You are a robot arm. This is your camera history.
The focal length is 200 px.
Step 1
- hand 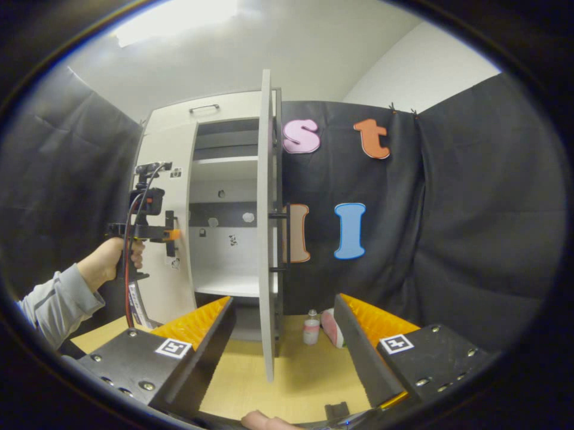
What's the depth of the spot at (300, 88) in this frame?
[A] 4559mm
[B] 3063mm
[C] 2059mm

[C] 2059mm

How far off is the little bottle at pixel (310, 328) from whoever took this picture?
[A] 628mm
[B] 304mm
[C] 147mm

[A] 628mm

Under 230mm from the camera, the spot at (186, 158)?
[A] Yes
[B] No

[B] No

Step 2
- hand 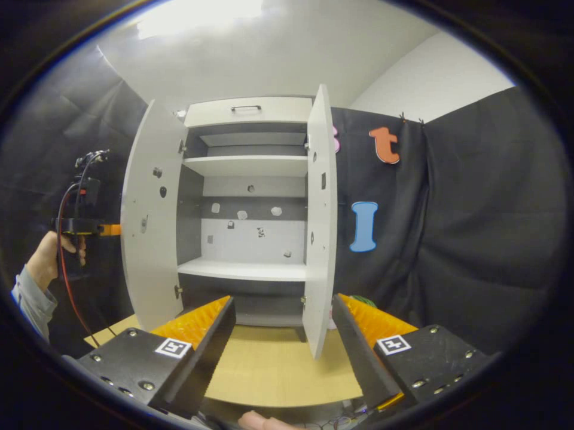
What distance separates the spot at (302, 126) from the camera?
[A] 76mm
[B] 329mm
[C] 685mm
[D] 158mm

[C] 685mm

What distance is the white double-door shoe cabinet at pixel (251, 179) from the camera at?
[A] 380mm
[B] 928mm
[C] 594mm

[B] 928mm

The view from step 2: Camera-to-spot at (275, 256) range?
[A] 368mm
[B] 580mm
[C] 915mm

[C] 915mm

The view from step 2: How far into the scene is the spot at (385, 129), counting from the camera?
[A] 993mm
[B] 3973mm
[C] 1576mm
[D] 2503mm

[A] 993mm

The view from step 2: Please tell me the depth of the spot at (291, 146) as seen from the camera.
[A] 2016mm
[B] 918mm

[B] 918mm

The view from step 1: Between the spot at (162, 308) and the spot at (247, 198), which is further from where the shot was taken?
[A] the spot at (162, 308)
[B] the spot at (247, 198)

[B] the spot at (247, 198)

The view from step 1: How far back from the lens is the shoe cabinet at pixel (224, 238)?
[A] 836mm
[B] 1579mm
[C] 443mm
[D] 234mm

[A] 836mm

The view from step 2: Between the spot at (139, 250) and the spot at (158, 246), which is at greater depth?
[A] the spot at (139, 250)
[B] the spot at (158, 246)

[B] the spot at (158, 246)

